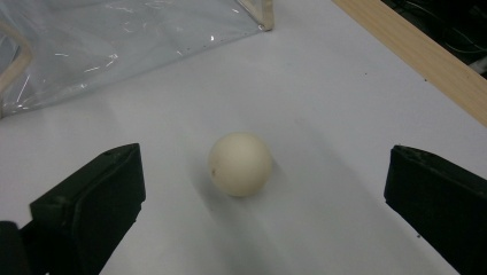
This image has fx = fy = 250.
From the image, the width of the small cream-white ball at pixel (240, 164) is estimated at 38 mm.
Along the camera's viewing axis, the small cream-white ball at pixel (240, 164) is 138 mm out.
